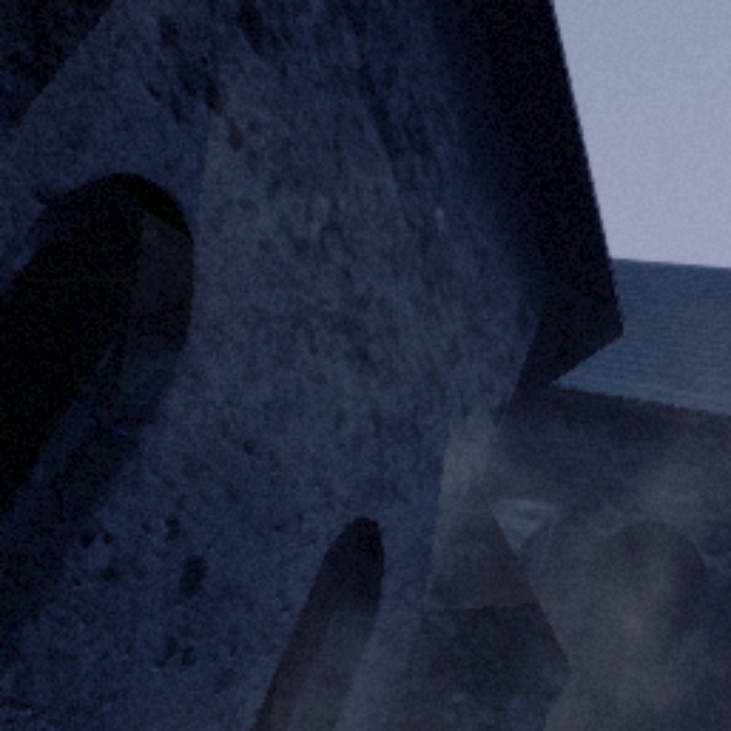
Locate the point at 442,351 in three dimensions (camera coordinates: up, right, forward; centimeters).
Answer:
(10, 54, 654)

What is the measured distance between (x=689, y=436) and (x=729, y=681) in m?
2.52

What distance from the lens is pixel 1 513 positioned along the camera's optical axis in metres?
3.50

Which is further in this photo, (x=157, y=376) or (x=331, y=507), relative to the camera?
(x=331, y=507)

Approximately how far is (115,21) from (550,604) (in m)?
7.52

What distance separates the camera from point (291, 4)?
173 inches

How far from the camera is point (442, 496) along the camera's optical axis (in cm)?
689

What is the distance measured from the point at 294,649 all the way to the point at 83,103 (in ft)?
11.9

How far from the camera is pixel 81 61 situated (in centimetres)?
329

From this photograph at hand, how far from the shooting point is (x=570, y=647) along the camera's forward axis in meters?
9.12

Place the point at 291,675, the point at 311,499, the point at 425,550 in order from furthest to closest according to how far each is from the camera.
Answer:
the point at 425,550 > the point at 291,675 > the point at 311,499

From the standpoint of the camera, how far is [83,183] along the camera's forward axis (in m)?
3.38

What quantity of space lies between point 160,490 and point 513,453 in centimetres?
689

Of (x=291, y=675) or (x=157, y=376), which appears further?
(x=291, y=675)

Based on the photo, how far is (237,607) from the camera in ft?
15.3

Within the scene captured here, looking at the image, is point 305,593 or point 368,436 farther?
point 368,436

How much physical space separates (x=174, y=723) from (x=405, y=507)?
2.43 meters

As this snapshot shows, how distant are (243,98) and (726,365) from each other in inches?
335

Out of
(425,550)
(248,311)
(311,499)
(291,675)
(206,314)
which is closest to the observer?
(206,314)

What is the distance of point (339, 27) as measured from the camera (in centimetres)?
479

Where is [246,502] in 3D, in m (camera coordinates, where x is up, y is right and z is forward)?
(-0.69, -0.61, 4.61)

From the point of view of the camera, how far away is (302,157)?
4645mm

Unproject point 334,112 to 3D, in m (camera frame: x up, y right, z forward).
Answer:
(1.36, -0.17, 4.85)
